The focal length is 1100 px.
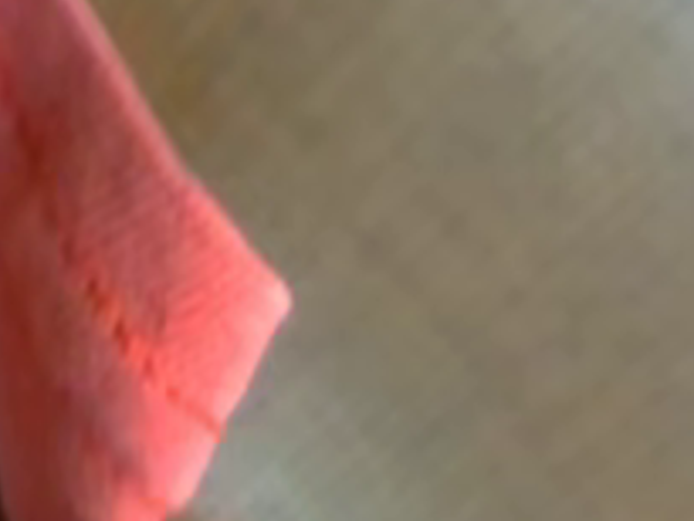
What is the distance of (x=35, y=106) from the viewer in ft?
0.229

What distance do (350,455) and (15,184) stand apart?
0.043 metres

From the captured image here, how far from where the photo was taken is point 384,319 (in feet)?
0.303

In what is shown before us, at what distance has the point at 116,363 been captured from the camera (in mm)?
81

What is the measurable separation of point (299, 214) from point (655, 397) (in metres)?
0.037

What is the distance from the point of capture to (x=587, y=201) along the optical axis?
89mm

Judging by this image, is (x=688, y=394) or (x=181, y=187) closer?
(x=181, y=187)

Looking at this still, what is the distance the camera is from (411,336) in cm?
9.4

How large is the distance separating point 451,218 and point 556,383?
0.021 metres

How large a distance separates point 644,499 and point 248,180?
0.172ft

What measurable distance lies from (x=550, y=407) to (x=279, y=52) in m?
0.043

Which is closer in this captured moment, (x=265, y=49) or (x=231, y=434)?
(x=265, y=49)

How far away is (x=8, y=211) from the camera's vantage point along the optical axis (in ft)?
0.240

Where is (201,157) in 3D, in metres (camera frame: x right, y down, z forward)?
(-0.010, -0.007, 0.079)

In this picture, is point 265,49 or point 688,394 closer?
point 265,49

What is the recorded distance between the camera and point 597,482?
11.0cm

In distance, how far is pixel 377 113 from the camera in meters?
0.080

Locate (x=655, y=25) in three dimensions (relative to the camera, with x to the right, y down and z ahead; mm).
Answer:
(20, -16, 80)

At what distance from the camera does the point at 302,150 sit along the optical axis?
0.264ft

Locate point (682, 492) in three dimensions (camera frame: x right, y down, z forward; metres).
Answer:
(0.029, 0.020, 0.112)
